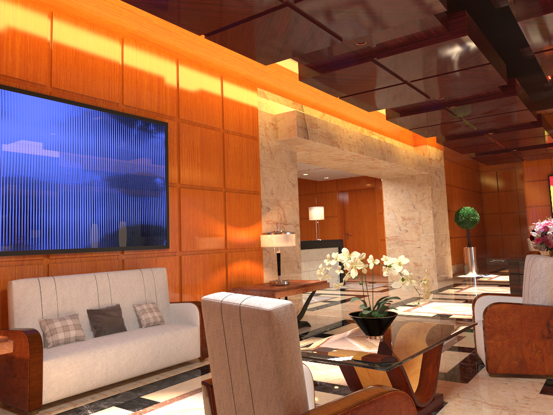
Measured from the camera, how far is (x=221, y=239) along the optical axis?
20.3ft

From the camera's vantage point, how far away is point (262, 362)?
1701 millimetres

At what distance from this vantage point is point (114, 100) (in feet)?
16.6

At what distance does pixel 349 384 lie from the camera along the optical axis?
3264mm

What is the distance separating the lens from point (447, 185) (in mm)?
14672

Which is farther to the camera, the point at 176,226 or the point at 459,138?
the point at 459,138

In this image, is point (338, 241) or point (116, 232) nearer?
point (116, 232)

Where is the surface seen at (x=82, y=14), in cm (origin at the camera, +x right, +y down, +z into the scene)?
(-198, -177, 487)

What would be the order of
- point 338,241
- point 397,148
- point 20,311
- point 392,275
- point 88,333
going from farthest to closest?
point 392,275
point 338,241
point 397,148
point 88,333
point 20,311

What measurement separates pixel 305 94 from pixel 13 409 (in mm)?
6265

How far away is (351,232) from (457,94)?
28.0 feet

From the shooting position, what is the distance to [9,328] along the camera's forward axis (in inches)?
148

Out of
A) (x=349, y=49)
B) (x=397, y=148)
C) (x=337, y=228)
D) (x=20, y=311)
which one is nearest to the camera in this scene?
(x=20, y=311)

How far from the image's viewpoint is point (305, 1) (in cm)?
427

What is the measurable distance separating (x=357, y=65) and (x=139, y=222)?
10.5ft

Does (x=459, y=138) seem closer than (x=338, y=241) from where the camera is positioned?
Yes

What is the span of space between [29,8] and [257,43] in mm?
2193

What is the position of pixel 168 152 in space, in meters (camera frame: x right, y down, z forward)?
(-1.26, -0.42, 5.61)

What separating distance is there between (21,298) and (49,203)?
88 cm

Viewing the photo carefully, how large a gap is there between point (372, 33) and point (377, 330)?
3342mm

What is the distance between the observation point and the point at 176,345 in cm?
446

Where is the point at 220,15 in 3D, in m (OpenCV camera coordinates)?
(-0.53, -1.61, 4.47)

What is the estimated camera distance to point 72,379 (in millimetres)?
3626
